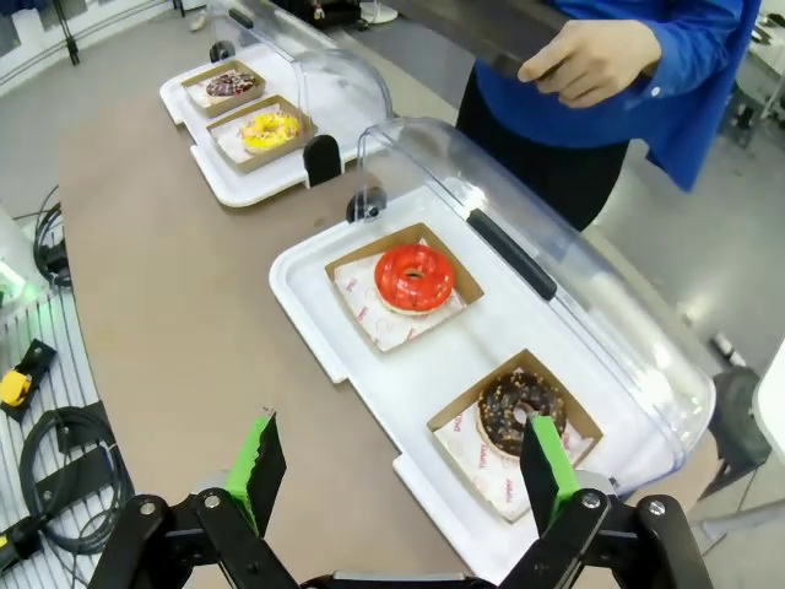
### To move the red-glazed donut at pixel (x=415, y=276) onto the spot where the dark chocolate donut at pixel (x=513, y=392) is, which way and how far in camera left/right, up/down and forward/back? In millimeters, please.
right by 97mm, down by 121mm, back by 77mm

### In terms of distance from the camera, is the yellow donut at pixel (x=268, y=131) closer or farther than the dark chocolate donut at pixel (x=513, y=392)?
farther

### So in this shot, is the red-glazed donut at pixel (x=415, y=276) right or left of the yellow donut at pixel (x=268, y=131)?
right

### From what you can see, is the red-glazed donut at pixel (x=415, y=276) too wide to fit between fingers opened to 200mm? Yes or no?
no

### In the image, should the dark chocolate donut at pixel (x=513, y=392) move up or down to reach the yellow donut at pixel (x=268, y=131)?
up

